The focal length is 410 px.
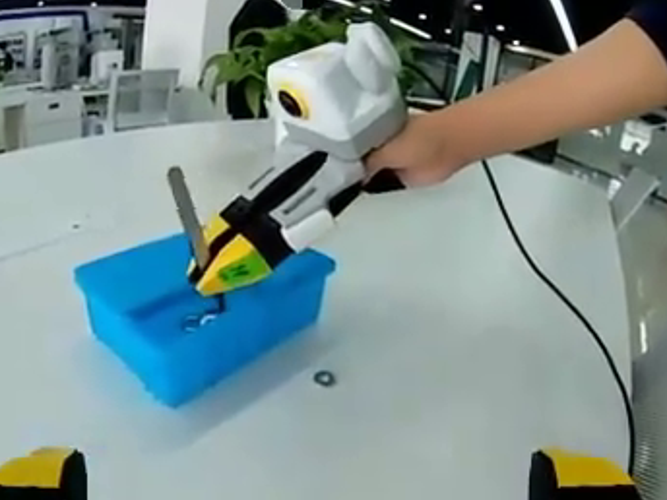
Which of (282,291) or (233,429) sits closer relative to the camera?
(233,429)

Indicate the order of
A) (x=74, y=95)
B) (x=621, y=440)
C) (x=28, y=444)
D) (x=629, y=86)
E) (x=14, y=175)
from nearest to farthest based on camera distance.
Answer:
(x=28, y=444)
(x=629, y=86)
(x=621, y=440)
(x=14, y=175)
(x=74, y=95)

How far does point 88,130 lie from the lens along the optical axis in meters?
2.263

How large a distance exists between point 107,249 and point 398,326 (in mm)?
304

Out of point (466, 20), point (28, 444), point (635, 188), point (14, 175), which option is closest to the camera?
point (28, 444)

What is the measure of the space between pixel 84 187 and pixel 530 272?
663mm

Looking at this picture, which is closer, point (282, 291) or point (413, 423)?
point (413, 423)

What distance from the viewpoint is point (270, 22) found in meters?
1.472

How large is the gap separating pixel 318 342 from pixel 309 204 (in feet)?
0.372

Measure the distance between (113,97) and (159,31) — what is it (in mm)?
1363

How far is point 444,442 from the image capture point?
0.747 ft

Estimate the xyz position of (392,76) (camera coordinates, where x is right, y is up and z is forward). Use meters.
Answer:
(0.037, 0.105, 0.230)

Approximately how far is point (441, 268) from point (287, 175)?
250 mm

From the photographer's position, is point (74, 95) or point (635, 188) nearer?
point (635, 188)

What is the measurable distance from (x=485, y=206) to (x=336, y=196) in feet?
1.901

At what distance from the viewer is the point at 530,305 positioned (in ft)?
1.349

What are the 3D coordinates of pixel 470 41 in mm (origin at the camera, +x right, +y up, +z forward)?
(714, 1074, 1833)

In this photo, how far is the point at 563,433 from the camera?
0.789 feet

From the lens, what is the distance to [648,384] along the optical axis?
0.967ft

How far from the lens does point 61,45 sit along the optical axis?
2388 millimetres

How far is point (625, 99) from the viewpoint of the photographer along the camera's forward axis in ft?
0.716

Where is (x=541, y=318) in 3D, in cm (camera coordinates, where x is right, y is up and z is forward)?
(22.1, -6.9, 38.8)

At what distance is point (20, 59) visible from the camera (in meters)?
3.923
